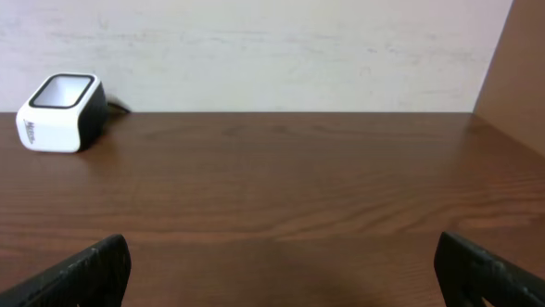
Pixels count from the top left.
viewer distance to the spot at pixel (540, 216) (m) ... 0.382
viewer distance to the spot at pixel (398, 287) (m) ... 0.282
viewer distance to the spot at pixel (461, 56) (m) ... 0.624
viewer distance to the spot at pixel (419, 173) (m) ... 0.457
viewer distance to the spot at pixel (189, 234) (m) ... 0.330
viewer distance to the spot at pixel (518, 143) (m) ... 0.566
